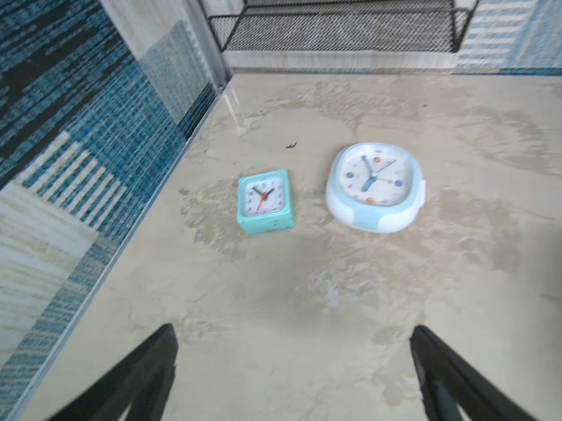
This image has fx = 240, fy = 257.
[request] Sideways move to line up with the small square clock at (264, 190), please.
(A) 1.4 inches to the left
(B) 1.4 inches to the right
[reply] A
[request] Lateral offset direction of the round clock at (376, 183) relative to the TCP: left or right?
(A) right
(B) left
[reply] A
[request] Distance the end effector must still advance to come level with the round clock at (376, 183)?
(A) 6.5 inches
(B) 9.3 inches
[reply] A
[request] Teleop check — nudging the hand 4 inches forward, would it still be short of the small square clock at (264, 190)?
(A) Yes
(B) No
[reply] A
